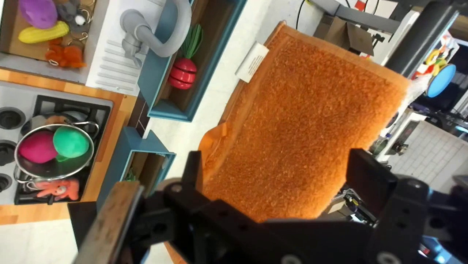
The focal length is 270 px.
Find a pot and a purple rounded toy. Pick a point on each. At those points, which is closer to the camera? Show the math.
Pot: pixel (51, 171), depth ~ 56.8 cm
Purple rounded toy: pixel (42, 18), depth ~ 51.4 cm
Comparison: 51.4 < 56.8
Closer to the camera: purple rounded toy
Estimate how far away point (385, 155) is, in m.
2.166
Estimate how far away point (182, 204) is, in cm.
10.4
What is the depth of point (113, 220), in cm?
8.9
